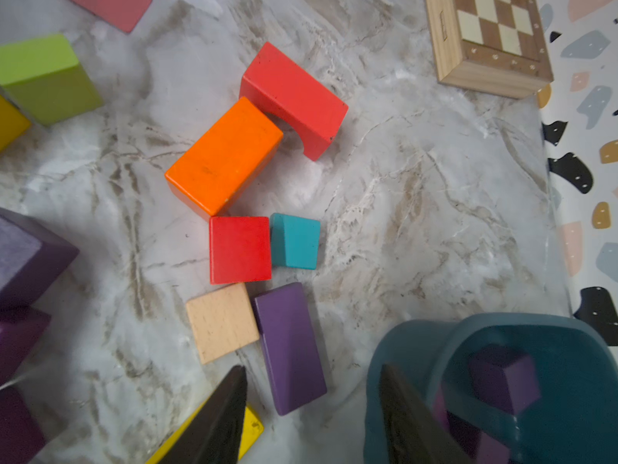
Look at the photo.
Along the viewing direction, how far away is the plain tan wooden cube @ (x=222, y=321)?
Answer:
5.2 inches
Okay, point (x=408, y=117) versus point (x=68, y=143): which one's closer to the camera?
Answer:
point (x=68, y=143)
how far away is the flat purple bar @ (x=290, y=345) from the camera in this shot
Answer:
5.8 inches
